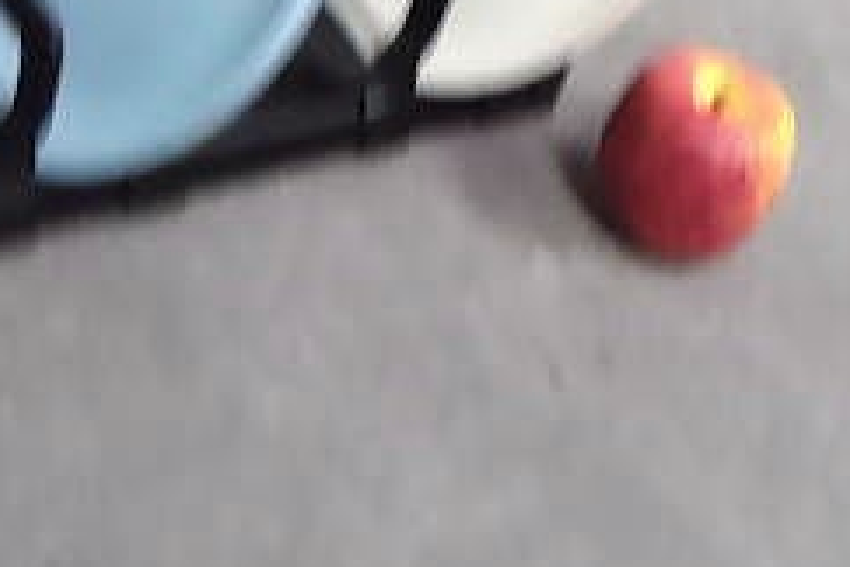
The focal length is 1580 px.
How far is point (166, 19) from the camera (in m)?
0.467
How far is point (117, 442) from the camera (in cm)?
46.6
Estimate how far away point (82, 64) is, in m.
0.482
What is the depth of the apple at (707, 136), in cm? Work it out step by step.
Physical span ≈ 7.9 cm
Edges: (636, 244), (755, 66)
Apparent span = sqrt((755 - 636)^2 + (244 - 66)^2) = 214 px
Distance = focal length * physical span / apparent span = 1580 * 7.9 / 214 = 58.3 cm
